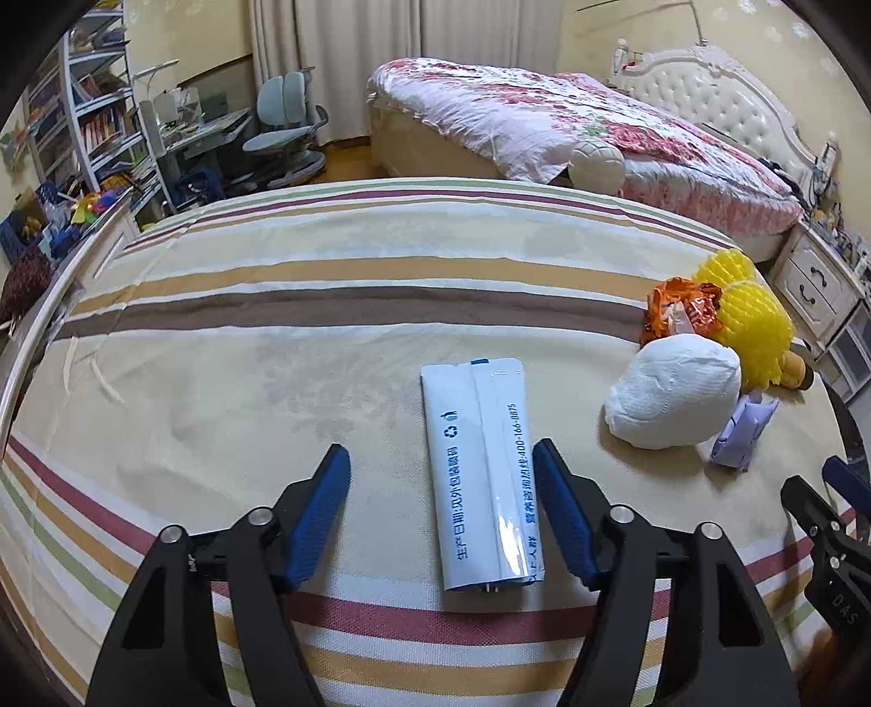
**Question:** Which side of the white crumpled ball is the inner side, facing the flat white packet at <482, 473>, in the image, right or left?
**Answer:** Left

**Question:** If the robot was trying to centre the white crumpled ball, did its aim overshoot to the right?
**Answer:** No

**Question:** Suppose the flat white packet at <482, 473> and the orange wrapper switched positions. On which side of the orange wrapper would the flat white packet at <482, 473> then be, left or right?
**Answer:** Right

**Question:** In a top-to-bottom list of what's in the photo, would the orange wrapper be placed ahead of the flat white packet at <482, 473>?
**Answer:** Yes

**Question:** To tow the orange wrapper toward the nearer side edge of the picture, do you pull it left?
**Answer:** No

